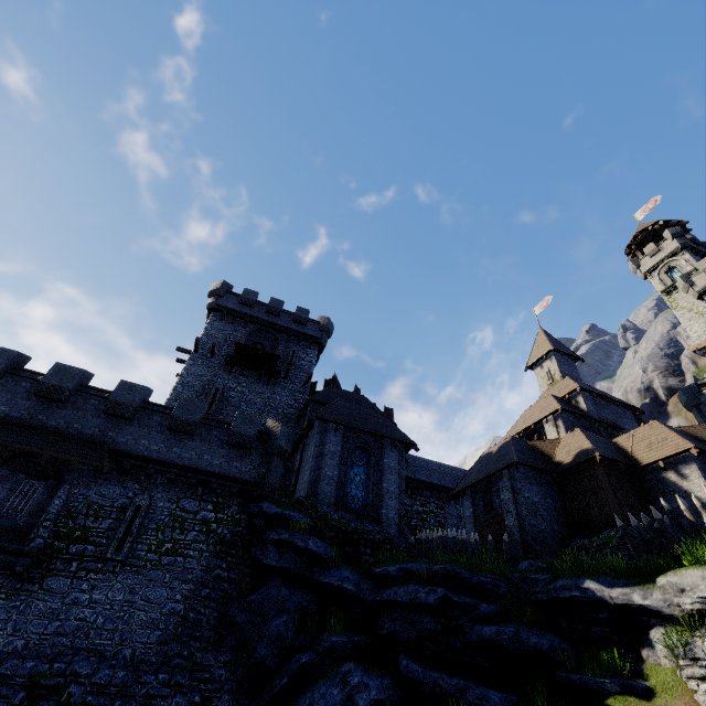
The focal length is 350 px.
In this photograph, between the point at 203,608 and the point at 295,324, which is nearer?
the point at 203,608

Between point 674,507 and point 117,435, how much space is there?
28.6 m

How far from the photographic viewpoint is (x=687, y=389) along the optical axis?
32.3 m

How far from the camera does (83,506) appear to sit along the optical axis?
15.3 m

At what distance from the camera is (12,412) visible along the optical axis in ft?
52.5

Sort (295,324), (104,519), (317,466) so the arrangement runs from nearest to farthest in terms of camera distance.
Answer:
(104,519) < (317,466) < (295,324)

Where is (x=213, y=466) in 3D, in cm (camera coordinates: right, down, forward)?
(-704, 571, 1781)

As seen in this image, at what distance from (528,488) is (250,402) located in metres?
19.8

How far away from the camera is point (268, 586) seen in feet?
50.0

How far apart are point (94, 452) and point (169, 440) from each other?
3.04 m

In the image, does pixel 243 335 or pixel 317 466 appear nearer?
pixel 317 466

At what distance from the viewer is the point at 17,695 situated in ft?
37.6

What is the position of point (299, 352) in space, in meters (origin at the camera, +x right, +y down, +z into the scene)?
(-4.83, -0.05, 31.84)

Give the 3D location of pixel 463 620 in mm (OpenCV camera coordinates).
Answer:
(4024, 9709, 12812)

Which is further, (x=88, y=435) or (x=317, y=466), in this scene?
(x=317, y=466)

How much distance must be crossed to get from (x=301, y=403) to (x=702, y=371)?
89.5m

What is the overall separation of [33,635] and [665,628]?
828 inches

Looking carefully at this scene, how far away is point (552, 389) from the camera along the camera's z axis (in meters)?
34.0

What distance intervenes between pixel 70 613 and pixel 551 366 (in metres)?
40.8

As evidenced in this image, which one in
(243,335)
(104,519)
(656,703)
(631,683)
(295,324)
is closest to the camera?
(656,703)

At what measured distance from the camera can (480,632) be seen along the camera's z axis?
12.3m

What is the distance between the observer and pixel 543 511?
66.8ft

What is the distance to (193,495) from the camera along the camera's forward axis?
1706 centimetres
